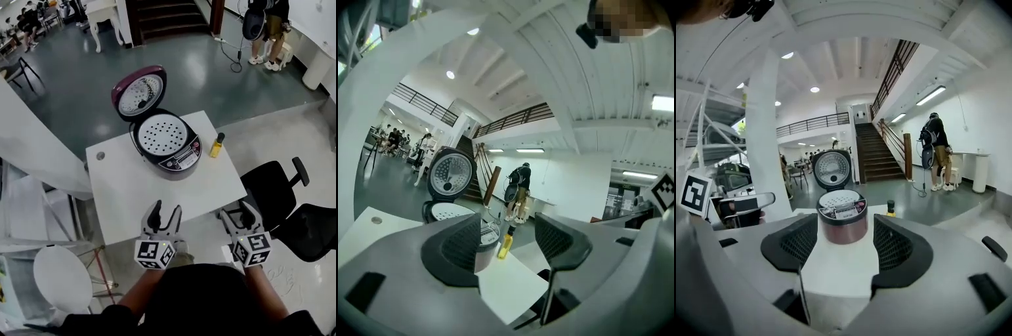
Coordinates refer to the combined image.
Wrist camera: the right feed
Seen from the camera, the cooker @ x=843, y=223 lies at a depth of 0.35 m.
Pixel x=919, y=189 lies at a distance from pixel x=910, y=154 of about 1.00 m.
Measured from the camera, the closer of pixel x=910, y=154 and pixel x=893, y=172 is pixel x=910, y=154.
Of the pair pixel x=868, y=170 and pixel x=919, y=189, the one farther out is pixel x=868, y=170.
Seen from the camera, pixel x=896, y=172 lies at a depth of 2.87 m.
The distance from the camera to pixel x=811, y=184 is 3.33 m.
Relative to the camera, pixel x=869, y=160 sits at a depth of 3.37 m.
